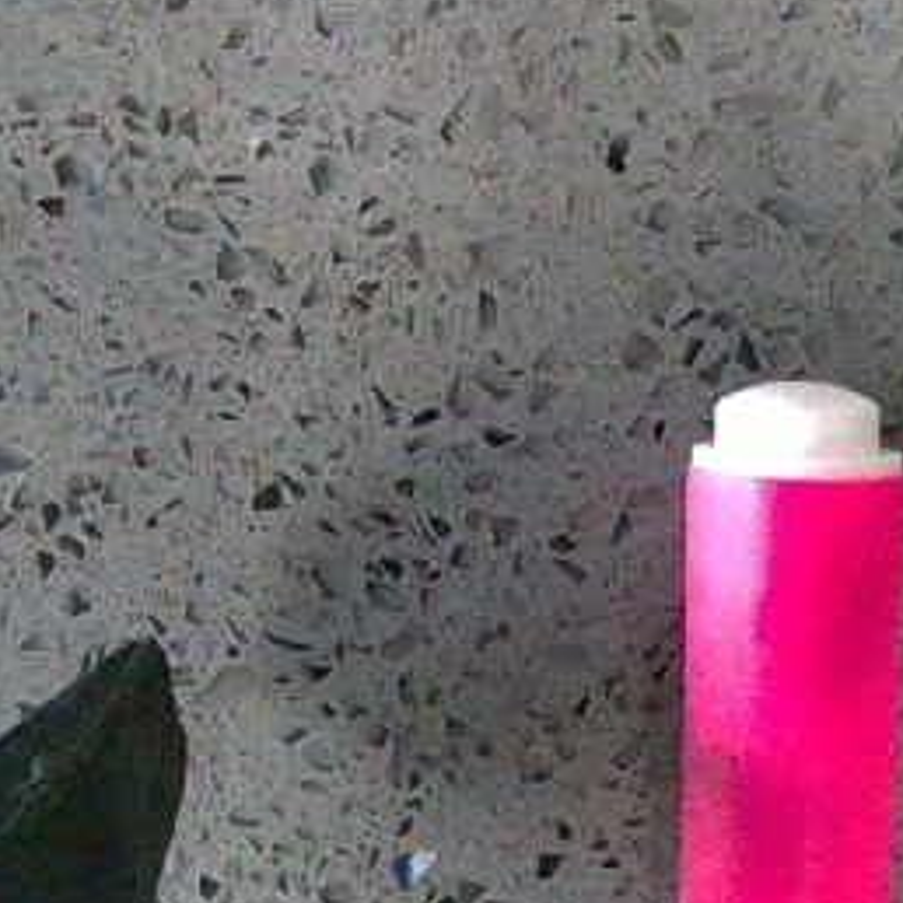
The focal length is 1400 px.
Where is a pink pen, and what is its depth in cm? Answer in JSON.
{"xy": [792, 484], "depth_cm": 9.2}
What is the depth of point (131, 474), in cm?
11.2
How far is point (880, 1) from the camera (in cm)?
10.2
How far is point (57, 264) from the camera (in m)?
0.112
